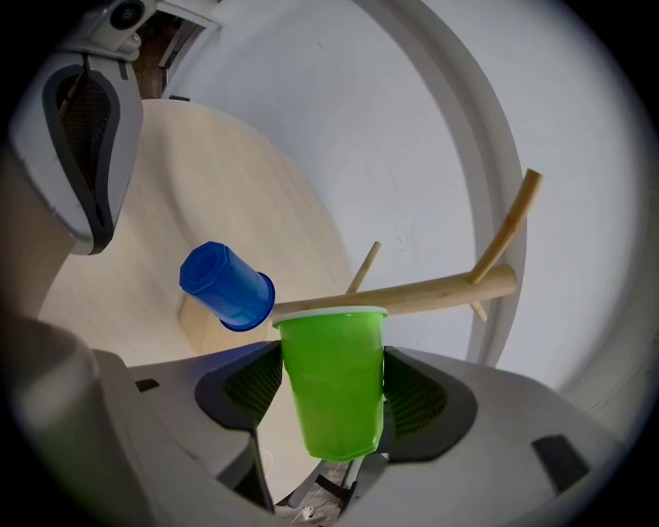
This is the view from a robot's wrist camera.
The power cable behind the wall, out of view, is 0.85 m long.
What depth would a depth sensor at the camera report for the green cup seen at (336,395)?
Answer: That's 5.9 centimetres.
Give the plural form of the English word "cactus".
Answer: Cacti or cactuses
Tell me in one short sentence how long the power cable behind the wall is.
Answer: The power cable behind the wall is 0.85 m long.
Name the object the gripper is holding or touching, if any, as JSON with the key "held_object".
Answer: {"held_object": "green cup"}
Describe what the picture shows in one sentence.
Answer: A robot gripper holds a green cup near a wooden rack with pegs, with a blue cup beside it, a round light wood table below and another gripper at the upper left.
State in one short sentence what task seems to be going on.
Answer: The robot seems to be moving cups onto or off a wooden rack with pegs.
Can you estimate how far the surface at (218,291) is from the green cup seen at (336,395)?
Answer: Straight line: 10.4 centimetres.
